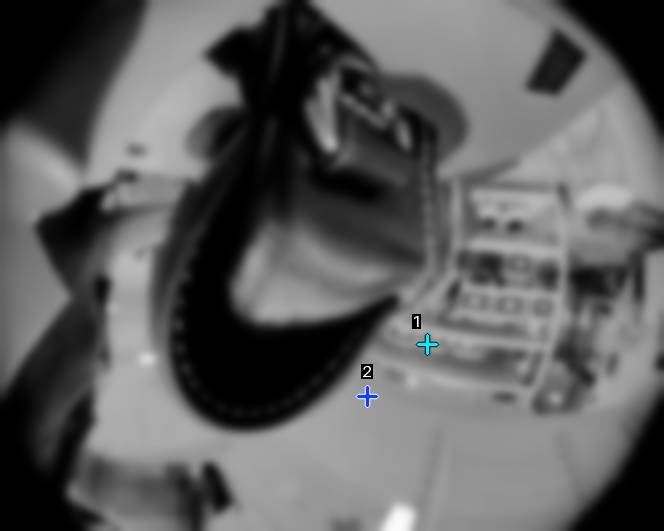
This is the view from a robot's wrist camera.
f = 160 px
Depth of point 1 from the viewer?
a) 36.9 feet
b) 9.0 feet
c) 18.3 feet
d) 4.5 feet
d) 4.5 feet
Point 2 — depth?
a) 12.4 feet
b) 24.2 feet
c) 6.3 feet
c) 6.3 feet
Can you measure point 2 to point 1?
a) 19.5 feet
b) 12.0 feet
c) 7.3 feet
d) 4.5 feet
d) 4.5 feet
